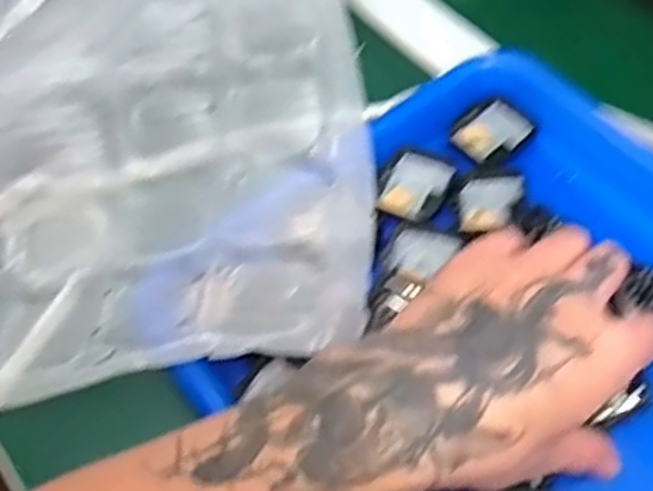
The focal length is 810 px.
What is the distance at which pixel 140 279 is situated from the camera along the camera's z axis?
0.40 meters

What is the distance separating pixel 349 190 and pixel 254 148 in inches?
2.24

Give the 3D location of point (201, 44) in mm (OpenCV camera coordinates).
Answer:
(-65, -107, 432)

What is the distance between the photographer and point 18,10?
15.22 inches

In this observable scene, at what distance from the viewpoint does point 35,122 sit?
1.392 feet

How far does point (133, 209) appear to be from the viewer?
1.385ft

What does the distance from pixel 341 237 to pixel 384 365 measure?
0.367ft

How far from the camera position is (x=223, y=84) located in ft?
1.36

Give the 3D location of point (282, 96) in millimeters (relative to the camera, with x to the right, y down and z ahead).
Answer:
(-21, -76, 414)

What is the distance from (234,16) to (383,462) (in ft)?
0.83

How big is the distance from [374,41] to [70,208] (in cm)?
20.7

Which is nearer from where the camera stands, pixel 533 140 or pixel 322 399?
pixel 322 399

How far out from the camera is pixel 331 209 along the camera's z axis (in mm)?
388

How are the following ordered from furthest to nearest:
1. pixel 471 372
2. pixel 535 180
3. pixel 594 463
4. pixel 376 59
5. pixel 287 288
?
1. pixel 376 59
2. pixel 535 180
3. pixel 287 288
4. pixel 594 463
5. pixel 471 372

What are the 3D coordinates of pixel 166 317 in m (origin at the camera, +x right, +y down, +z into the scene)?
(-0.071, 0.032, 0.382)

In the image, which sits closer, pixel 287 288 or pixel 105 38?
pixel 287 288

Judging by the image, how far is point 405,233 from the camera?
16.17 inches

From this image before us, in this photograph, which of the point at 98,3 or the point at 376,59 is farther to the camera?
the point at 376,59

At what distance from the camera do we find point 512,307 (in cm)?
29.4

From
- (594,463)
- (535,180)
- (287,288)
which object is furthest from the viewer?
(535,180)

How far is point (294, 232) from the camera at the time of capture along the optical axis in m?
0.39

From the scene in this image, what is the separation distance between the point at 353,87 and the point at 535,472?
0.21 meters

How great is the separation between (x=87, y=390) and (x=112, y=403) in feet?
0.04
